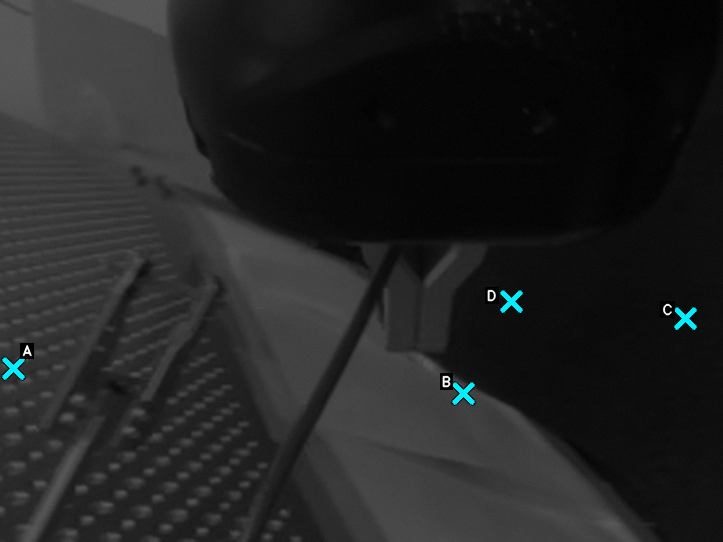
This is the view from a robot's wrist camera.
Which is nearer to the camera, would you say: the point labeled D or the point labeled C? The point labeled C.
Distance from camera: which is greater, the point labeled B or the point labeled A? The point labeled B.
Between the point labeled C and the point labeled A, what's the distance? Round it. About 62 centimetres.
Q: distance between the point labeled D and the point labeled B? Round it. About 13 centimetres.
